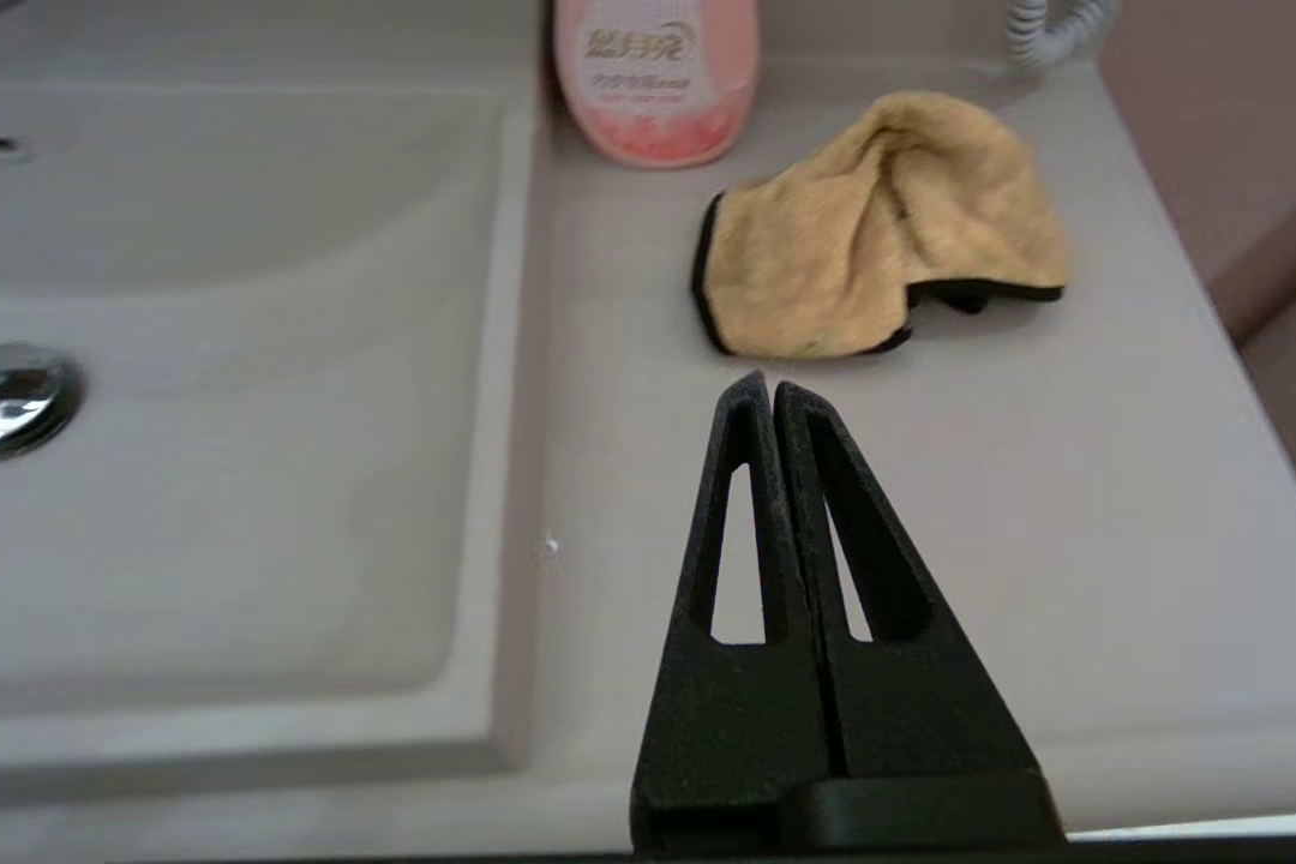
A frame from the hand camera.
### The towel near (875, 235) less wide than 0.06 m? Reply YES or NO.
NO

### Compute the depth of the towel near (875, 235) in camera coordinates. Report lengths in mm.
~369 mm

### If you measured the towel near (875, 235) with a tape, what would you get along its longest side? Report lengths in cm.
~17.4 cm

